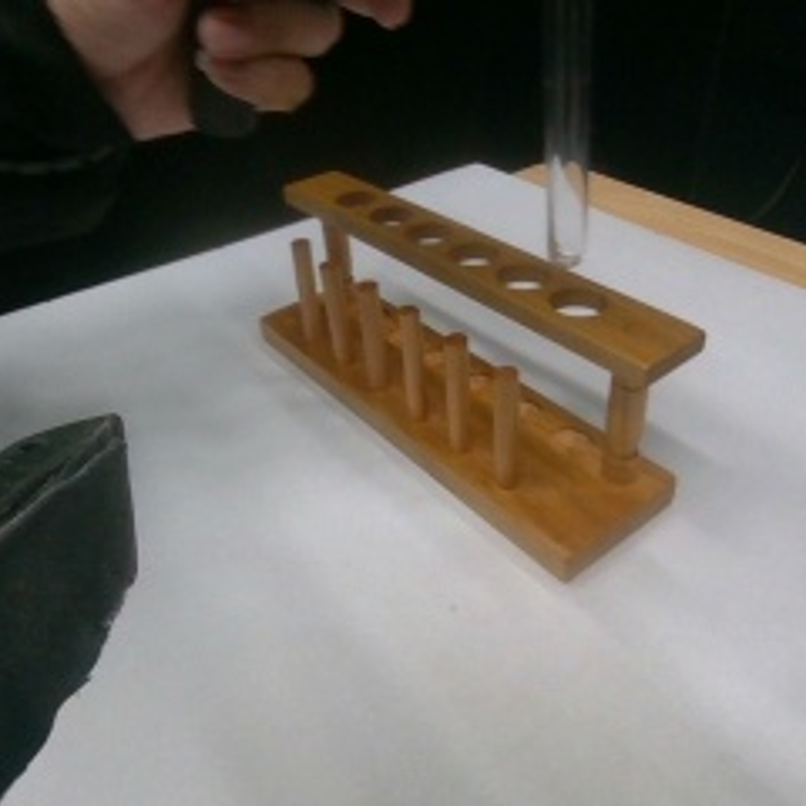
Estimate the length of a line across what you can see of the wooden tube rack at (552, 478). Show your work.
True size ≈ 10.3 cm
Opposite edges: (424, 467), (518, 252)
Size in pixels = √((518 - 424)² + (467 - 252)²) = 235 px
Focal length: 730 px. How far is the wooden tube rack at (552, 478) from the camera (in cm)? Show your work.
Depth = focal length × true size / size in pixels = 730 × 10.3 / 235 = 32.0 cm
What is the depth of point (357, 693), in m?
0.250
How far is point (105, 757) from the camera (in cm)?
23.7
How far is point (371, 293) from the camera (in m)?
0.328
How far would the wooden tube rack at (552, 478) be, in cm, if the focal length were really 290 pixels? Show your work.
Depth = focal length × true size / size in pixels = 290 × 10.3 / 235 = 12.7 cm
